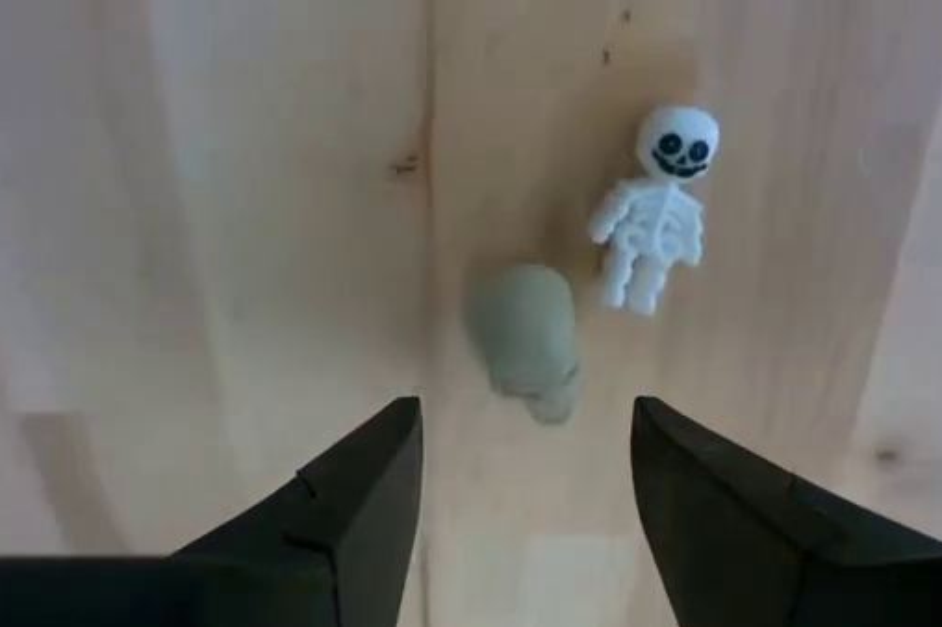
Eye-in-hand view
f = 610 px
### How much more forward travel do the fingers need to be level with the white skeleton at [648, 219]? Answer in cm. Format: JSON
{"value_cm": 0.5}

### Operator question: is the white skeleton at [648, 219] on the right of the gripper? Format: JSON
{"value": true}

